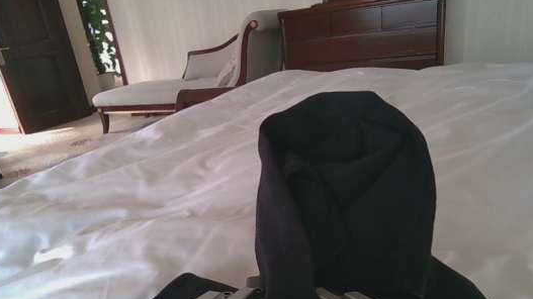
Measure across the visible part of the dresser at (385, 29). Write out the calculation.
Physical size ≈ 113.8 cm
Opposite edges: (282, 35), (444, 27)
Size in pixels = √((444 − 282)² + (35 − 27)²) = 162 px
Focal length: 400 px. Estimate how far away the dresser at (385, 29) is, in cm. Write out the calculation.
Distance from the camera = focal length × physical size ÷ size in pixels = 400 × 113.8 ÷ 162 = 281.0 cm
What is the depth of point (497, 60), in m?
2.900
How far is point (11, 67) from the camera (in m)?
4.124
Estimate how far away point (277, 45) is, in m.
3.229
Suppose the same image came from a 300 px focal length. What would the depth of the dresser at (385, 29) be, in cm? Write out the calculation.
Distance from the camera = focal length × physical size ÷ size in pixels = 300 × 113.8 ÷ 162 = 210.7 cm
